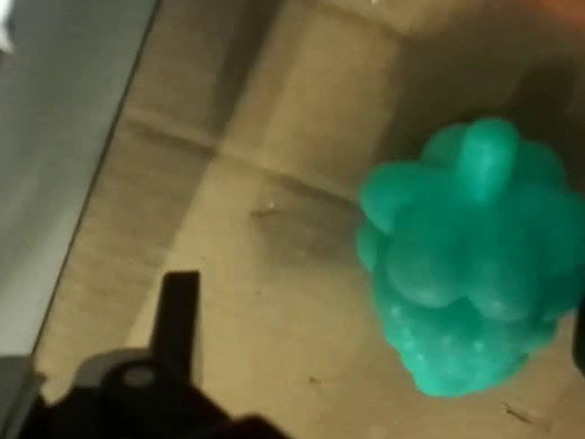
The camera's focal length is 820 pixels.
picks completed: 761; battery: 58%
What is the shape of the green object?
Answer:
It is like a bunch of grapes, with rounded lobes at the top and a bumpy, narrower lower end.
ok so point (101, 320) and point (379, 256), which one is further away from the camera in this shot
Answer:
point (101, 320)
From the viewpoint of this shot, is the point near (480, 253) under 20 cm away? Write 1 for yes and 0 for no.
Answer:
1
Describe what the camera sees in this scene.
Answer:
A green, translucent-looking object with rounded lobes sits on a brown, creased surface that looks like cardboard. Dark gripper parts show at the bottom left and the right edge, and a grey surface runs along the left side. Soft shadows fall across the brown surface.
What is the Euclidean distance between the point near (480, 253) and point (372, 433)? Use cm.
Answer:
8.7 cm
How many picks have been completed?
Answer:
761 picks have been completed.
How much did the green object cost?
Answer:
The photo doesn't show a price, so I can't tell.
